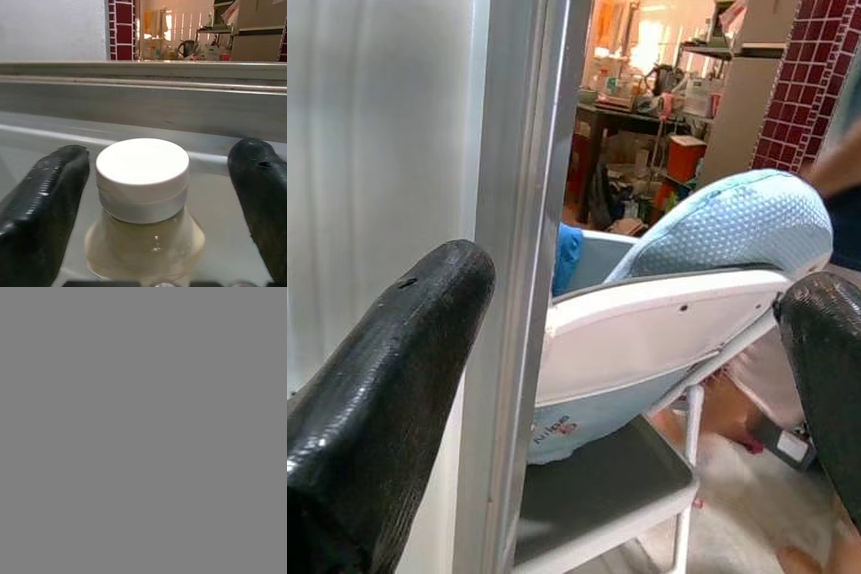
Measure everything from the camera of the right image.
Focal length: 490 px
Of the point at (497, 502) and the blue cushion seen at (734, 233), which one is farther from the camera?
The blue cushion seen at (734, 233)
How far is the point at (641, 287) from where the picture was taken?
Around 373 millimetres
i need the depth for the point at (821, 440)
Around 86 millimetres
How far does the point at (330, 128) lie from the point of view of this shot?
Around 164 millimetres
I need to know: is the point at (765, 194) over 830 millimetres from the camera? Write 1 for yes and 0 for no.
0
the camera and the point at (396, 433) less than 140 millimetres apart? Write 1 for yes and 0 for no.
1
